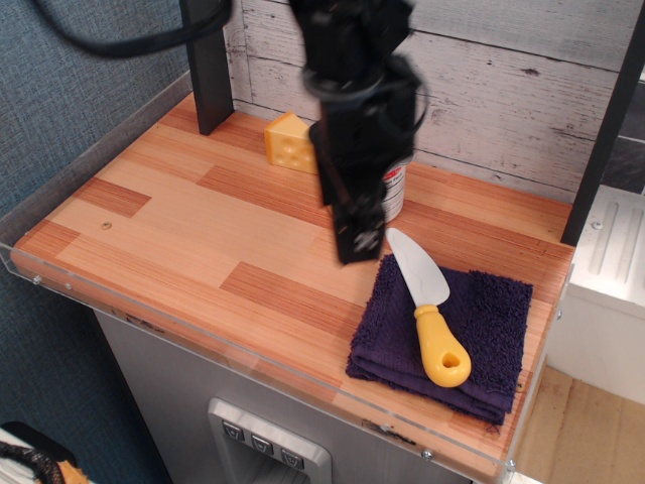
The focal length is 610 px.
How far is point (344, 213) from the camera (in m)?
0.318
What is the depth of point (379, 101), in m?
0.300
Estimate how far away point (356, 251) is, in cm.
35.1
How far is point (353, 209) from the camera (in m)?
0.314
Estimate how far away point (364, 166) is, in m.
0.319
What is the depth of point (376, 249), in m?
0.352
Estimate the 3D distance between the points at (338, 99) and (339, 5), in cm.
4.1
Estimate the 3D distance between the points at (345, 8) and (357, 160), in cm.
8.0
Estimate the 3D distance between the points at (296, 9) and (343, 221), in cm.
10.5
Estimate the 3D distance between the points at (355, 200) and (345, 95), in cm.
5.1
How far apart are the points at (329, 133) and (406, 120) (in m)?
0.040
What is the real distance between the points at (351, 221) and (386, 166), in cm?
3.4
